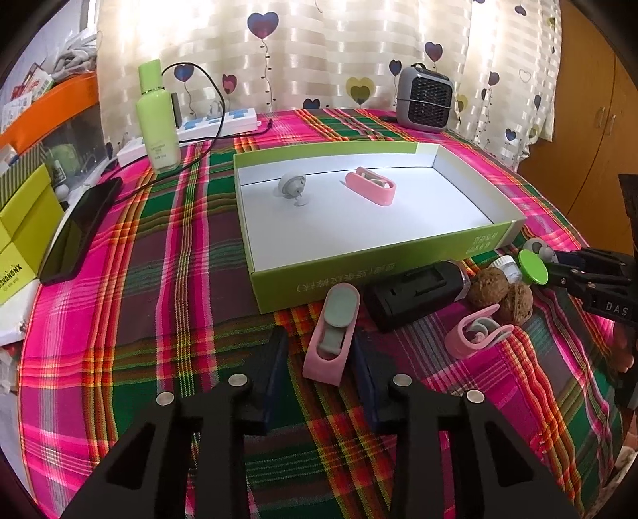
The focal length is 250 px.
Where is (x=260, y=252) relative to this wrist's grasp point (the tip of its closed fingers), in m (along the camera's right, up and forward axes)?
(-0.040, 0.048, 0.035)

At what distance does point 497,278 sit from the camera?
0.127 m

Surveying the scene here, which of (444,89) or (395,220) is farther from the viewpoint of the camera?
(444,89)

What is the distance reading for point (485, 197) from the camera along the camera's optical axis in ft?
0.684

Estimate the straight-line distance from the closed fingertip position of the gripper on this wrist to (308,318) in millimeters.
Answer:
12

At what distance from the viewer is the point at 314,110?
0.442m

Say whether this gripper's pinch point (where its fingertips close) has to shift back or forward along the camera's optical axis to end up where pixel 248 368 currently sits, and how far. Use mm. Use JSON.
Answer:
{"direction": "back", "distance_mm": 43}

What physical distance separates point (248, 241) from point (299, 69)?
1.617 feet

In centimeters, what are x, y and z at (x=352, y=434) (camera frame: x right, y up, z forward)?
(1.6, -7.6, 9.6)

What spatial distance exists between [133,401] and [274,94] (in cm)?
56.1

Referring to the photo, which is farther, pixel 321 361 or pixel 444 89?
pixel 444 89

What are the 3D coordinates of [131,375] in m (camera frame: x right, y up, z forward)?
(-0.110, -0.061, 0.103)

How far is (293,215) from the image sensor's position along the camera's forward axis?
0.193m

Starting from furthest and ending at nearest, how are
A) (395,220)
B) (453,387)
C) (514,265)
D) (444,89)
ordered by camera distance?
(444,89) > (395,220) > (514,265) > (453,387)

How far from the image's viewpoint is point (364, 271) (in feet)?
0.437

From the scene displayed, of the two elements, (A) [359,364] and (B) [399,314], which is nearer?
(A) [359,364]

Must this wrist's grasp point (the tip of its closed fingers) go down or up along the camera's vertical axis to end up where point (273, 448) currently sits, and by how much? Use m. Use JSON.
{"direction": "down", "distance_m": 0.047}

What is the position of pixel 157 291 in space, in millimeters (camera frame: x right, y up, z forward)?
(-110, -14, 142)

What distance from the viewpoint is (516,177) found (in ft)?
1.053

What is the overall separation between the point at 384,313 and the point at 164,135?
30.6 centimetres

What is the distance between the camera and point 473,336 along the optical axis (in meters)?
0.122

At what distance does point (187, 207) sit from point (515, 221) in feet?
0.969

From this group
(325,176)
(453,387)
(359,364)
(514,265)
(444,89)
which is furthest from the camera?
(444,89)

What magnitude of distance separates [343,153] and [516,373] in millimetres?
242

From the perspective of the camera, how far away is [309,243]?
0.569 ft

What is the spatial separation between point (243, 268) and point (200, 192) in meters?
0.119

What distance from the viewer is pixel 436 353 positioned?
12.4cm
